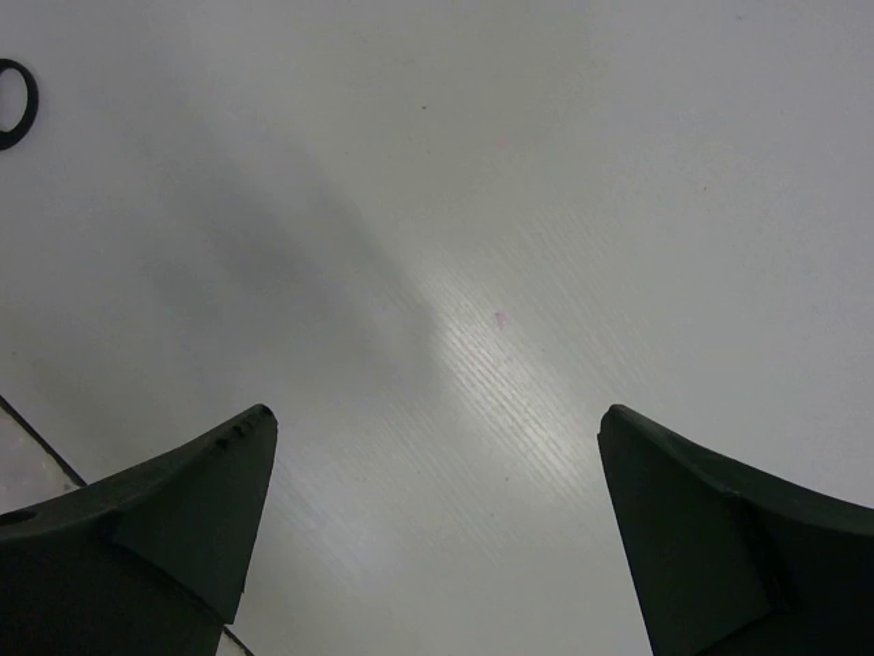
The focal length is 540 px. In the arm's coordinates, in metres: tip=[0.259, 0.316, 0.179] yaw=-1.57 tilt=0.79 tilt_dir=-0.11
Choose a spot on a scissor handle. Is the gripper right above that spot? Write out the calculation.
Scissor handle: at (10, 137)
Going straight down, the gripper lands at: (404, 351)
Gap right in the image ≈ -0.222 m
Gap up in the image ≈ 0.128 m
Image right, in the arm's axes = (cos(yaw), sin(yaw)) = (cos(-1.57), sin(-1.57)) = (0.001, -1.000)
Image up, in the arm's axes = (-sin(yaw), cos(yaw)) = (1.000, 0.001)
Move = gap right × image right + gap up × image up = -0.222 × (0.001, -1.000) + 0.128 × (1.000, 0.001) = (0.128, 0.222) m
Target = tip + move = (0.259, 0.316) + (0.128, 0.222) = (0.387, 0.538) m
Distance to move = √(0.128² + 0.222²) = 0.256 m
Lined up (within 0.02 m)? 0.256 ≥ 0.02, so no
